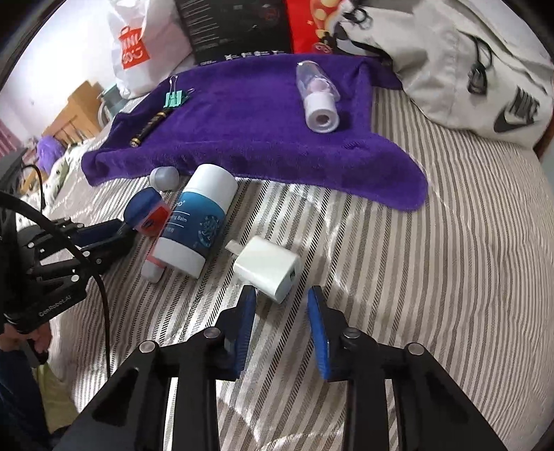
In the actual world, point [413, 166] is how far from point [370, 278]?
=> approximately 8.1 cm
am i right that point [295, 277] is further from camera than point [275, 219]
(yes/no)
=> no
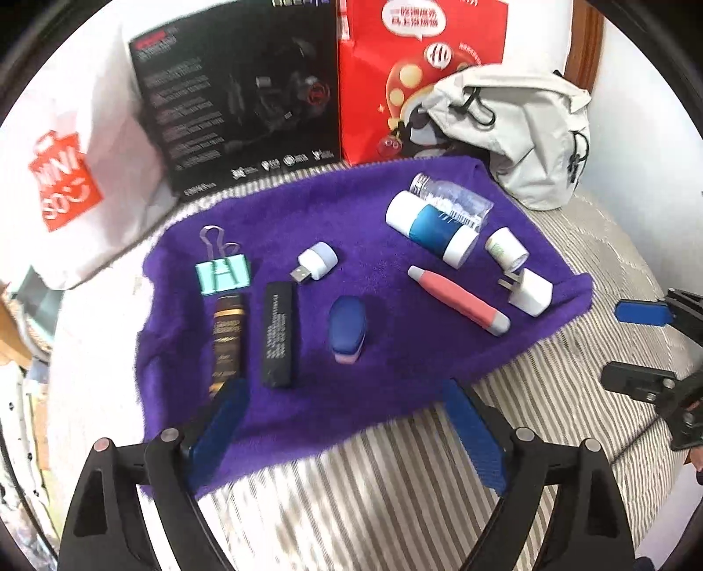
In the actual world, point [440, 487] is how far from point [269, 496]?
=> approximately 10.8 cm
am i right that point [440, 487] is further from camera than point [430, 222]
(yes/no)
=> no
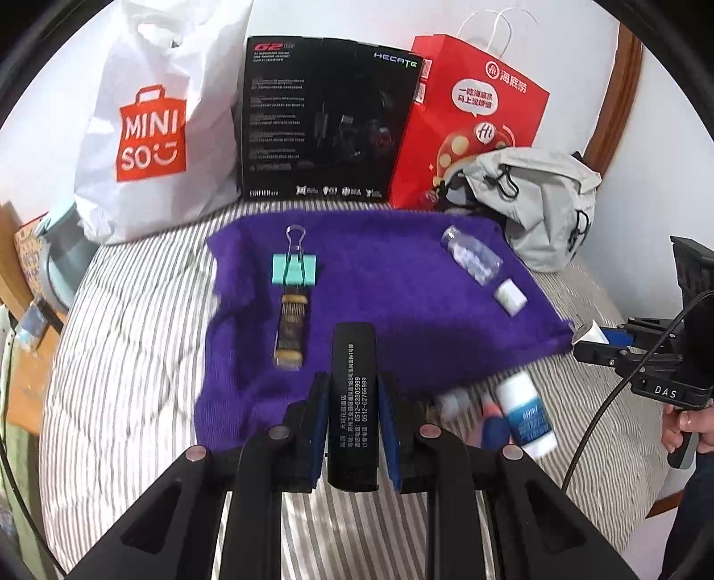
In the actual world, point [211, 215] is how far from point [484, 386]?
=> approximately 38.3 cm
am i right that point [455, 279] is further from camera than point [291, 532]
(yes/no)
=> yes
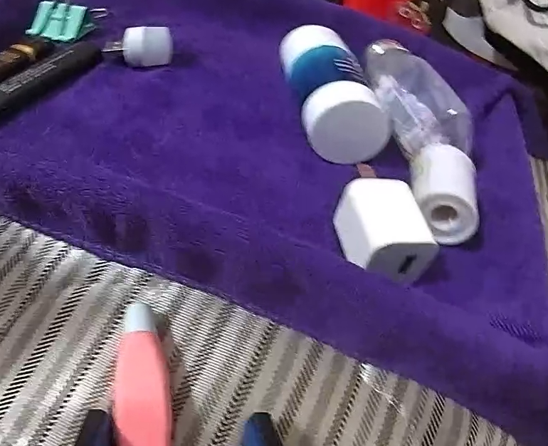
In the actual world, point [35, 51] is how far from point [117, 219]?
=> approximately 16.8 cm
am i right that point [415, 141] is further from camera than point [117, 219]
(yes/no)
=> yes
